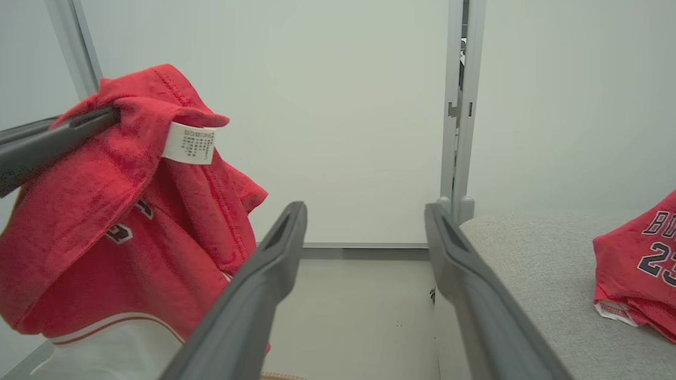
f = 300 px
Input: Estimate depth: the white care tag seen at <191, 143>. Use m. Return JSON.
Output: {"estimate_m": 0.200}
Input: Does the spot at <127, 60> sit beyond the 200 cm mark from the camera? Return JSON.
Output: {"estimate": false}
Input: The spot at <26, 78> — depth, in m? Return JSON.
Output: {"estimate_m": 0.637}
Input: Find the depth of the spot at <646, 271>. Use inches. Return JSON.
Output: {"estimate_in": 9.8}
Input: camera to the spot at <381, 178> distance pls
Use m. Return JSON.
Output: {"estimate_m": 0.843}
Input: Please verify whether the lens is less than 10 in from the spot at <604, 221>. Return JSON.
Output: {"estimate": false}
